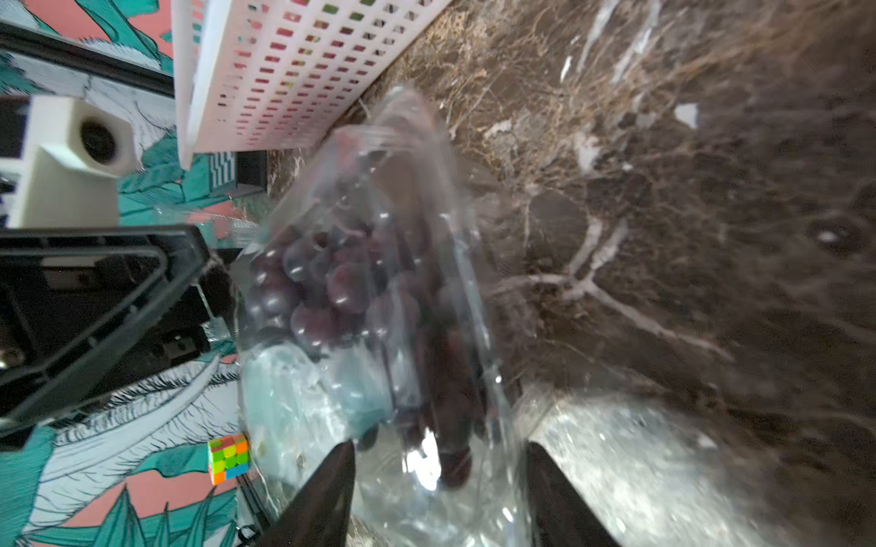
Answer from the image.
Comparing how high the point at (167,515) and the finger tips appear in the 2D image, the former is lower.
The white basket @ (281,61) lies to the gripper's left.
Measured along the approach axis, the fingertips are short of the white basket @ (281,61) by 13.1 cm.
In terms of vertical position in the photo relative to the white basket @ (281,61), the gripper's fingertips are further down.
